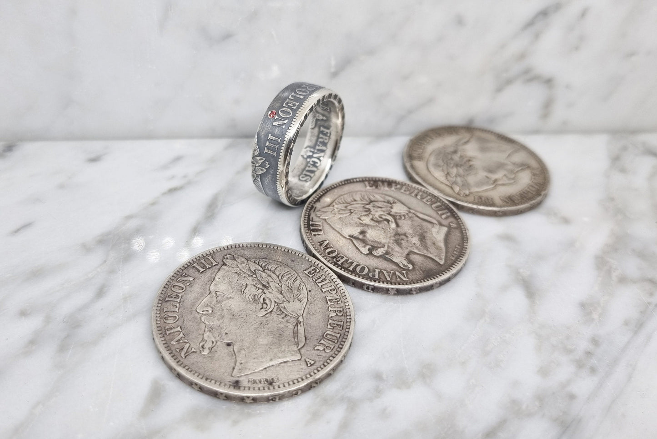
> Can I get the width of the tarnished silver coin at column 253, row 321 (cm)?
That'd be about 3.6 cm.
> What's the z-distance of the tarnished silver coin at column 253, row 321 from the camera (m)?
I'd estimate 0.144 m.
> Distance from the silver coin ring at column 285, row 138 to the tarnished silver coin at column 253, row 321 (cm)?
About 3.7 cm.
